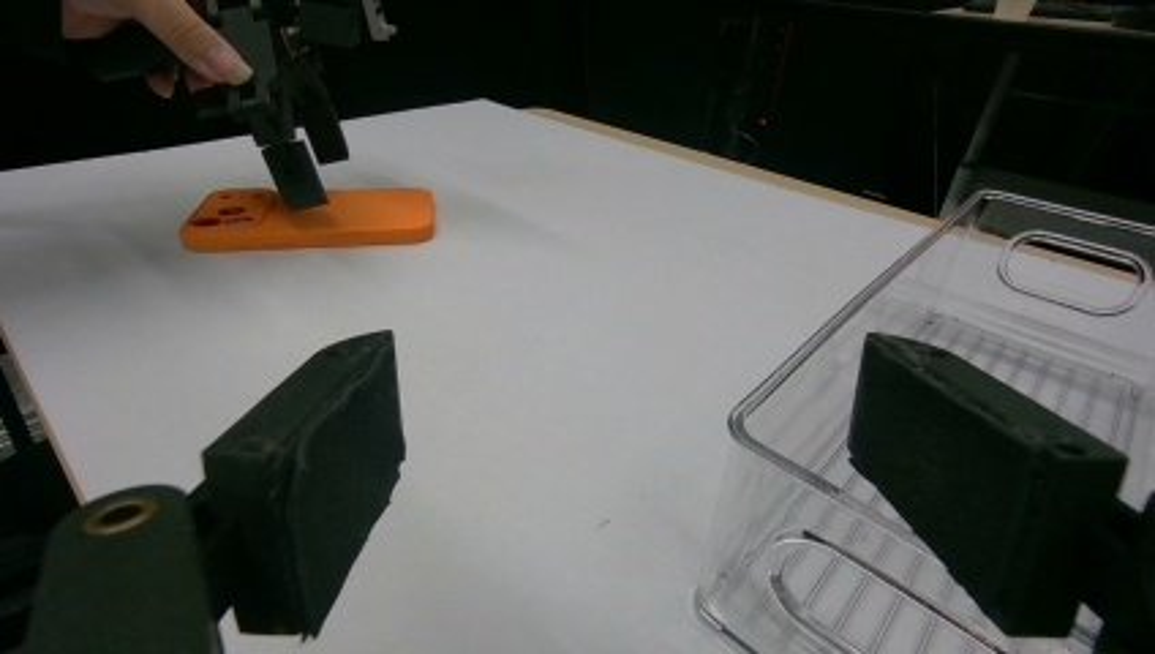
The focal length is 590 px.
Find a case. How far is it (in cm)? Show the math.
Pixel: (355, 213)
Edges: (189, 220), (434, 220)
Size in the image = 434 − 189 = 245 px
Actual size ≈ 15.0 cm
Distance from the camera = focal length × actual size / size in the image = 590 × 15.0 / 245 = 36.1 cm
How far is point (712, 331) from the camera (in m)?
0.313
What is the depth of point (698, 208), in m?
0.460
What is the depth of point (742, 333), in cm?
31.1
